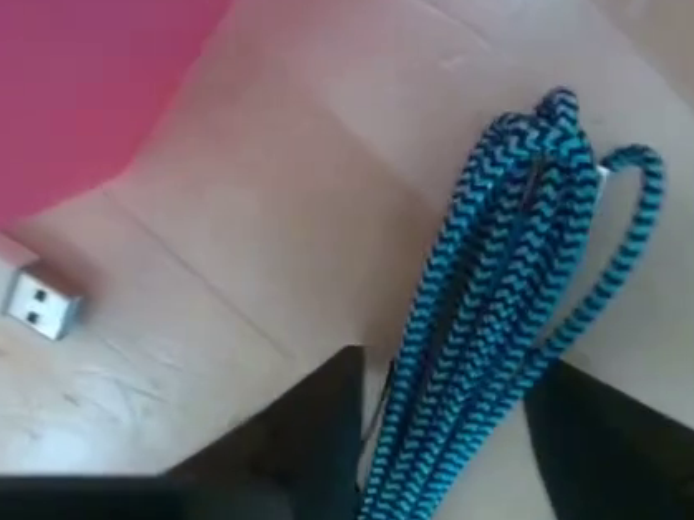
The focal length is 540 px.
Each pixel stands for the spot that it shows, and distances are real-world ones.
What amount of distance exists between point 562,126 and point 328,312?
5.1 cm

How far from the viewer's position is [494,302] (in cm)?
8.8

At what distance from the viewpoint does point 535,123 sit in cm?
8.2

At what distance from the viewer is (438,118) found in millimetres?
87

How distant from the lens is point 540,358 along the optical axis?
9.1 centimetres

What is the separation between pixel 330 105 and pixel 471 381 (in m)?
0.052

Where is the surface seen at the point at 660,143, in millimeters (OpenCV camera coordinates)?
(49, -18, 81)

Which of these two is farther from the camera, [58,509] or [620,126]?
[620,126]

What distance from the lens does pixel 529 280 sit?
86mm

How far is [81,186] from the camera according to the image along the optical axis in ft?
0.342

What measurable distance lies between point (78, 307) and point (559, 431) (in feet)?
0.308

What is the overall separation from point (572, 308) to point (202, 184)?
2.68 inches

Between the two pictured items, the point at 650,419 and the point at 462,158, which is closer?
the point at 650,419

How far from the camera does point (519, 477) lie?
0.103 m

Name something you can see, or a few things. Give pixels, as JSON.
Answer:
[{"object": "unlabelled blue-braided cable", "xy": [502, 292]}]

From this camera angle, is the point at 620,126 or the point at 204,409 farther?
the point at 204,409

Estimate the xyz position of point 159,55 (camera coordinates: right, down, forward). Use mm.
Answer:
(-31, -35, 95)

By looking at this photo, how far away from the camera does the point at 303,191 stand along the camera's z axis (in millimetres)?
95
